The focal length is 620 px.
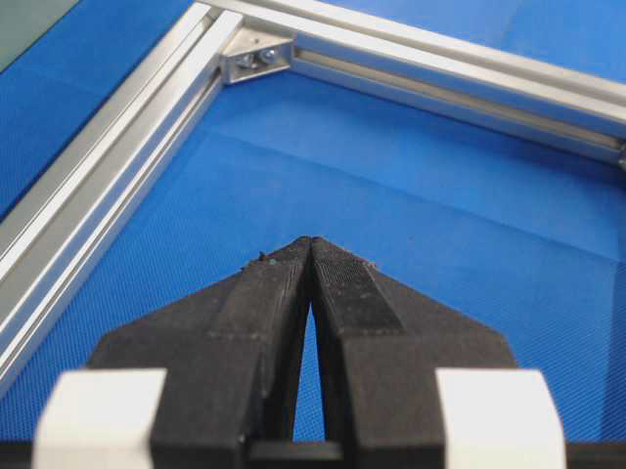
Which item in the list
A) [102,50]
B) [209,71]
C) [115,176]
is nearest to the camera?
[115,176]

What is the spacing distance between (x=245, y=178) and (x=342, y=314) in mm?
214

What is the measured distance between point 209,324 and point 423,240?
20.9 centimetres

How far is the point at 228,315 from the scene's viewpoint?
0.289ft

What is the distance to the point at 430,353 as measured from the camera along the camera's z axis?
0.07 meters

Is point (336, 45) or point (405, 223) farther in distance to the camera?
point (336, 45)

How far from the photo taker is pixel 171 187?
291 millimetres

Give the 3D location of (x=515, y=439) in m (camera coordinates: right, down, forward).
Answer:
(0.021, 0.021, 0.061)

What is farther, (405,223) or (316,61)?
(316,61)

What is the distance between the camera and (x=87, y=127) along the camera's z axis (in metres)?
0.28

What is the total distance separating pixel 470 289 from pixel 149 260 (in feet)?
0.45

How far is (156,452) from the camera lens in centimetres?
6.0

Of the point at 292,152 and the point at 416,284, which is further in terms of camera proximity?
the point at 292,152

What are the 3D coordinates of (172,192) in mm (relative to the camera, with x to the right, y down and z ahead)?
(-60, -17, 289)

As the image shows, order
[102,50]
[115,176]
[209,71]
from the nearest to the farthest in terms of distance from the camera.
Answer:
[115,176] < [209,71] < [102,50]

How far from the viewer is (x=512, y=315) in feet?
0.85

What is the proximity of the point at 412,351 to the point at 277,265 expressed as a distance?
0.05 metres

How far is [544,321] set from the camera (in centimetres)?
26.0

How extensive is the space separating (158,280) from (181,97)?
9.1 centimetres

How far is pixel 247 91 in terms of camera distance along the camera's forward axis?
1.099 ft

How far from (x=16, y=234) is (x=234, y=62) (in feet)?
0.46

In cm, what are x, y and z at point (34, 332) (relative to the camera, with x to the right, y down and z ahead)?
(-10.1, 3.9, 23.4)

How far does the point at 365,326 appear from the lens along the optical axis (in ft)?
0.27
